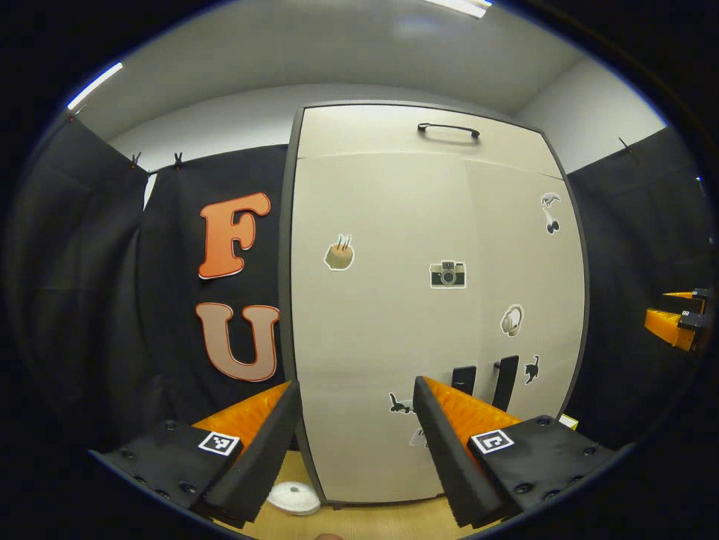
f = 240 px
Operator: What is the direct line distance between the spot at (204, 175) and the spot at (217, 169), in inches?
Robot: distance from the spot at (204, 175) to the spot at (217, 169) is roughly 2.7 inches
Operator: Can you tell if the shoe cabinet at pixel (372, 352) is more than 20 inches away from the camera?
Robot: no
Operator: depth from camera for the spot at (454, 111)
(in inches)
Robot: The photo places the spot at (454, 111) at a depth of 15.4 inches.
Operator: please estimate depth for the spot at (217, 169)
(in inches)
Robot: The distance from the camera to the spot at (217, 169) is 32.4 inches.
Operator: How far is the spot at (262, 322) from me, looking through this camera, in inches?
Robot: The z-distance from the camera to the spot at (262, 322) is 27.8 inches.
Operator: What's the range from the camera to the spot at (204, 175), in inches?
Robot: The depth at the spot at (204, 175) is 31.9 inches.
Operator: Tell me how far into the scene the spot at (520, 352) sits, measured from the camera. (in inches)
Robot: The depth of the spot at (520, 352) is 10.8 inches.
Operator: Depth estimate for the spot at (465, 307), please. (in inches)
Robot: The camera is separated from the spot at (465, 307) by 11.6 inches.
